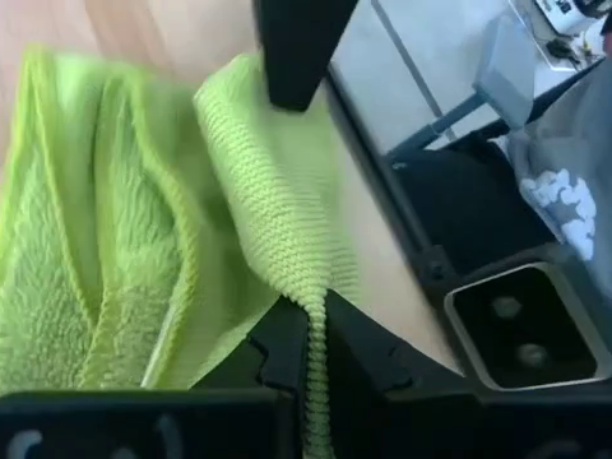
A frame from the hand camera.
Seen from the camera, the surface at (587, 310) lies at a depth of 6 inches.
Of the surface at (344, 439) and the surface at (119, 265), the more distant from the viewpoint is the surface at (119, 265).
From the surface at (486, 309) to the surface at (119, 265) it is 5 inches.
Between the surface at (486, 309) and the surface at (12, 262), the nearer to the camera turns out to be the surface at (12, 262).
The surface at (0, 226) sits 4 inches from the camera.
